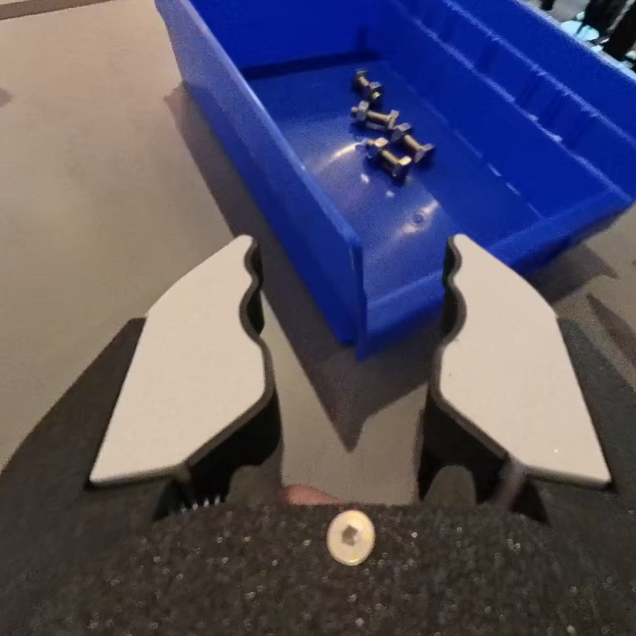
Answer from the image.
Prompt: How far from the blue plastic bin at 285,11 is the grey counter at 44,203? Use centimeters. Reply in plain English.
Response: The straight-line distance between the grey counter at 44,203 and the blue plastic bin at 285,11 is 23.2 cm.

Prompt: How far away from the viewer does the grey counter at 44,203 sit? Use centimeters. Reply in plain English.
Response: The range from the camera to the grey counter at 44,203 is 24.3 cm.

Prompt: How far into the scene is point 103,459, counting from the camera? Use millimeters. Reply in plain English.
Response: The camera is separated from point 103,459 by 69 mm.

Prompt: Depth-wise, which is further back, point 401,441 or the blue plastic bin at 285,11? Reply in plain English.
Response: Comparing how far point 401,441 and the blue plastic bin at 285,11 are from the camera, the farther is the blue plastic bin at 285,11.

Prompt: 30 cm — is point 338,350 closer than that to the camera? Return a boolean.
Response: true

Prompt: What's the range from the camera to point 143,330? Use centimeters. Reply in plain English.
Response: In camera coordinates, point 143,330 has a depth of 9.2 cm.

